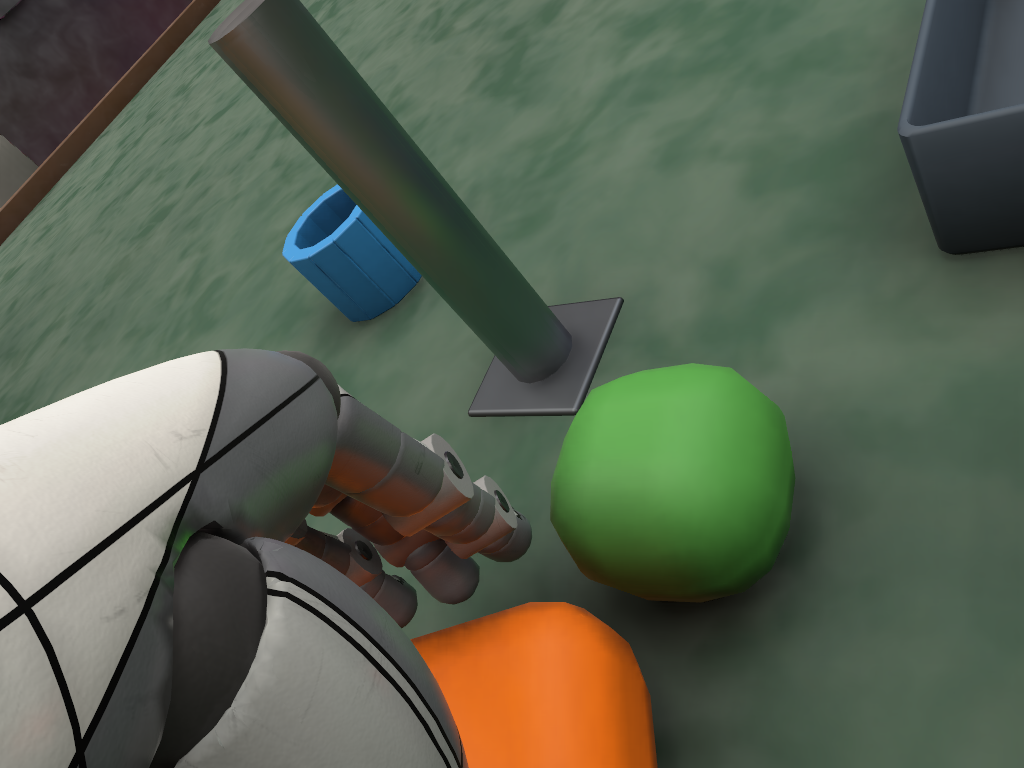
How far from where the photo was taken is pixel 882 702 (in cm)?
17.0

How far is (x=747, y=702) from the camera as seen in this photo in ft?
0.608

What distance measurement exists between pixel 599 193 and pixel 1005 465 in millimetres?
209

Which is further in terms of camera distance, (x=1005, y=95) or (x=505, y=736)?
(x=1005, y=95)

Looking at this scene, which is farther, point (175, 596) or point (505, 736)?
point (505, 736)

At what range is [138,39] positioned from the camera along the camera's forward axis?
204.0 cm

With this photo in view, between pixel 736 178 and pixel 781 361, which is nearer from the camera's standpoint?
pixel 781 361

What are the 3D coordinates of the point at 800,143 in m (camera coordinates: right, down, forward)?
(0.104, -0.087, 0.296)

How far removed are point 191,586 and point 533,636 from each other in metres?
0.108

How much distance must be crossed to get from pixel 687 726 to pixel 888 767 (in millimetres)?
44

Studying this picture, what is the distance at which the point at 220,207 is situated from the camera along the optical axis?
66.8 centimetres

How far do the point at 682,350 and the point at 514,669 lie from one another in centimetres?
13.0

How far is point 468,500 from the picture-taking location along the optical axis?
0.182 metres

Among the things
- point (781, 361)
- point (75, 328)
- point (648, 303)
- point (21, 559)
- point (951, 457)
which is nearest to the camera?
point (21, 559)

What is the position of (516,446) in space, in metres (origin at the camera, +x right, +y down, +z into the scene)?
(0.002, 0.022, 0.283)

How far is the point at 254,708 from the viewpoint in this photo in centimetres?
7.8

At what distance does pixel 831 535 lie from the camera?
0.650 ft

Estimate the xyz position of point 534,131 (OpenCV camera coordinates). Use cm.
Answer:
(1.2, -13.1, 42.5)

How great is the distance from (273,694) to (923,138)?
195 mm

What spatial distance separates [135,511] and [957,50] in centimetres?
26.1

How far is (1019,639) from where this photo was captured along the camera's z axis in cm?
16.3

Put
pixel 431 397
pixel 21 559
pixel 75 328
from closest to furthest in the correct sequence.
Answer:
1. pixel 21 559
2. pixel 431 397
3. pixel 75 328

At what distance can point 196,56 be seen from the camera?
1.234m
